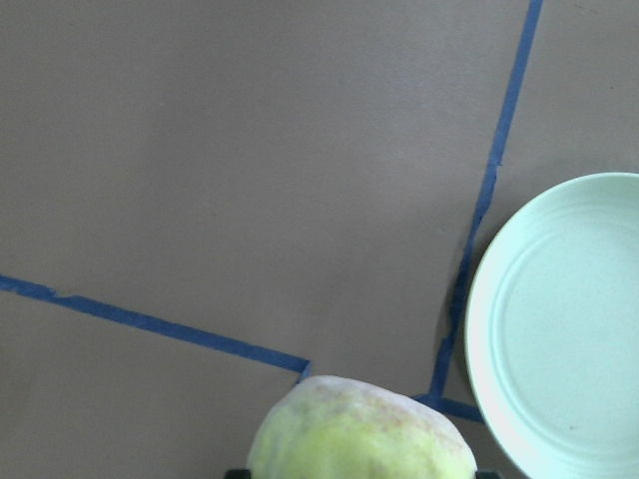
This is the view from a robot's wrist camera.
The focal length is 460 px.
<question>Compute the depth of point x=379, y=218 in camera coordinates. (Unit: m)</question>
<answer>0.337</answer>
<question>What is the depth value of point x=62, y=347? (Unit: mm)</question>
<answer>311</answer>
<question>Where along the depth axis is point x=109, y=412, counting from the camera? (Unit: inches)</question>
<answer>12.2</answer>
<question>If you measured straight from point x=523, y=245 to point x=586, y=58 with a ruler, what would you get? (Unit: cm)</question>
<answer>16.5</answer>
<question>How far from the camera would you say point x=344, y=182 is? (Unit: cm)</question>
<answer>33.7</answer>
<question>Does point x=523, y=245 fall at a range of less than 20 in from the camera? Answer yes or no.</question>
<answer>Yes</answer>
